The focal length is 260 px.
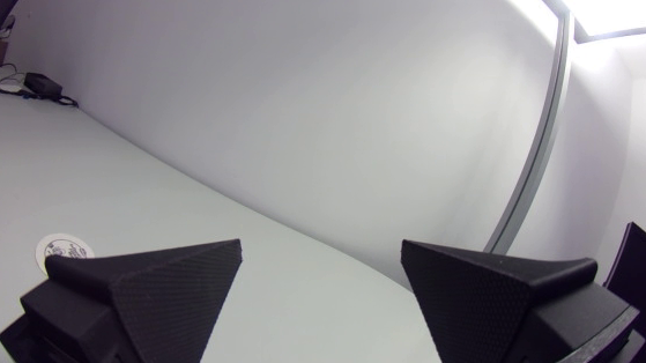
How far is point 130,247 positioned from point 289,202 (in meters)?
0.505

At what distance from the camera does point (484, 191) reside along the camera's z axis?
815 mm

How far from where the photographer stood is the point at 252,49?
691 millimetres

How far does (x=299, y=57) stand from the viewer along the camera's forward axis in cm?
70.3

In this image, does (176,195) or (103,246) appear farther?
(176,195)

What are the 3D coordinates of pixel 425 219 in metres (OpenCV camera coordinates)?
(0.339, 0.125, 0.818)

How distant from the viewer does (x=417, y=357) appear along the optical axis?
397 mm

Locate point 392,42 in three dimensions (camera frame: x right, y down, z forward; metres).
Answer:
(0.211, -0.425, 0.705)

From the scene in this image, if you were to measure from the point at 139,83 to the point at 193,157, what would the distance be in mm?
344

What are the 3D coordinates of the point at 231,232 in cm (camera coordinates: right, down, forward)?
(-20.9, 11.8, 57.1)

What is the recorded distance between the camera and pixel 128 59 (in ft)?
2.186

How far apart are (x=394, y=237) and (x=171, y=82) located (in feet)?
2.886

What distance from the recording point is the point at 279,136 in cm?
74.6

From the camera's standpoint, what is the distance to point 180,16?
0.649m

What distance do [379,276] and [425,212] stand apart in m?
0.262

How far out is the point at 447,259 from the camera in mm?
78

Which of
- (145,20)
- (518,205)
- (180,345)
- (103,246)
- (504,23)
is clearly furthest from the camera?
(504,23)

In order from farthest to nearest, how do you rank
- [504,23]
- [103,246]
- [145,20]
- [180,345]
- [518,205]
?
1. [504,23]
2. [145,20]
3. [518,205]
4. [103,246]
5. [180,345]

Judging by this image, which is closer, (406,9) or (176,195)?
(176,195)

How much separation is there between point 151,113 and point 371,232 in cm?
81.8

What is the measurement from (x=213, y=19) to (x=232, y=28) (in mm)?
83

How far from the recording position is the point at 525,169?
594 millimetres

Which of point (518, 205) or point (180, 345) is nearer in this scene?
point (180, 345)
